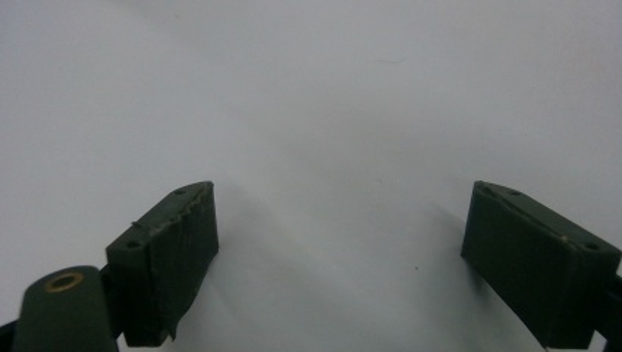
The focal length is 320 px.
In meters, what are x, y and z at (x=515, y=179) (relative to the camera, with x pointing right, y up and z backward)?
(0.074, -0.001, -0.114)

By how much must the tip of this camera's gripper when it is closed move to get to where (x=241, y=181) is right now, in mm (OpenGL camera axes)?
(-34, 7, -2)

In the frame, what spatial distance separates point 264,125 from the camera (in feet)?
0.412

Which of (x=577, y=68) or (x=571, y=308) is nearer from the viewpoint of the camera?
(x=571, y=308)

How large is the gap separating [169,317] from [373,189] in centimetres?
7.4

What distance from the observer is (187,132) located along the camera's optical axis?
0.408 feet

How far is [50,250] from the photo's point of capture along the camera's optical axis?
104mm

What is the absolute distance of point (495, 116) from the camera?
0.127 metres

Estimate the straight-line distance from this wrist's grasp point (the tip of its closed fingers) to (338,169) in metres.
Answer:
0.012

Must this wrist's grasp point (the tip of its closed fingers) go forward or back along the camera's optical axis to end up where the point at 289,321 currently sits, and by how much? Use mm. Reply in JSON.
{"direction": "back", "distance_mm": 18}

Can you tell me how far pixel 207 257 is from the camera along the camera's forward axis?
91mm

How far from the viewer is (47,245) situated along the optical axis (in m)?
0.105

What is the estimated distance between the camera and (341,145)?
121mm

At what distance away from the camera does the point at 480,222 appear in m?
0.082

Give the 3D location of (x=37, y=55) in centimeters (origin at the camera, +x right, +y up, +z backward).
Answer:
(-12.5, 5.6, -14.5)

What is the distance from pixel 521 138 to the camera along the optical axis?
122 millimetres

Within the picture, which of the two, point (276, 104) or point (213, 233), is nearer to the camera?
point (213, 233)

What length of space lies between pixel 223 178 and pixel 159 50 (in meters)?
0.076

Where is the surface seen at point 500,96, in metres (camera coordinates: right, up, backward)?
(0.080, 0.034, -0.132)

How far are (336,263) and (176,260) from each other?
0.166 ft

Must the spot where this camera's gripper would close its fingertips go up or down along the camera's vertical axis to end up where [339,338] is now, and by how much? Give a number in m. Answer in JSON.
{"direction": "down", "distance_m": 0.039}

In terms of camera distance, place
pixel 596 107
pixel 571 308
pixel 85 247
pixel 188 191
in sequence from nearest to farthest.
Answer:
1. pixel 571 308
2. pixel 188 191
3. pixel 85 247
4. pixel 596 107

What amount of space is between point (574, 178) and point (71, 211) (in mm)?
179

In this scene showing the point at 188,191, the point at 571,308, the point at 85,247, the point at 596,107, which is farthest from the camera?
the point at 596,107

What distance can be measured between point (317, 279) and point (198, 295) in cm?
3.7

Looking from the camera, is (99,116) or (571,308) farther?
(99,116)
